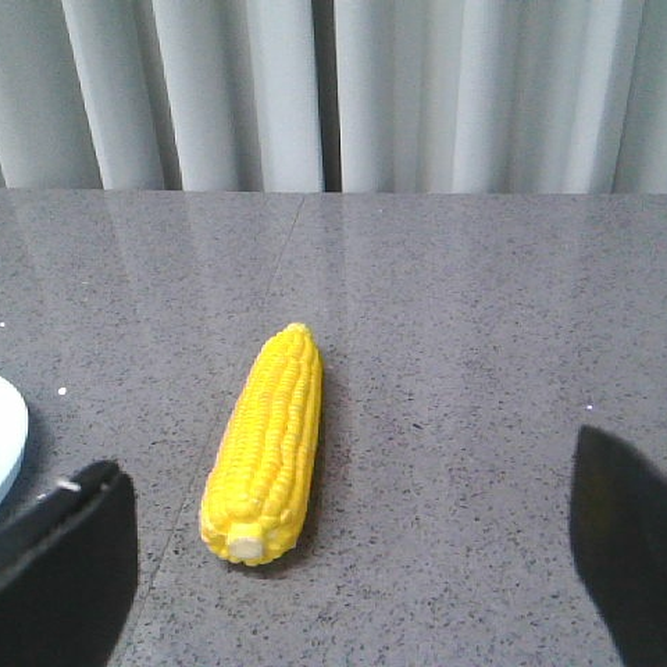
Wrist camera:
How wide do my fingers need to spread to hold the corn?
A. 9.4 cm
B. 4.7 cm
B
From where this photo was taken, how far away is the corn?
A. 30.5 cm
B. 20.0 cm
A
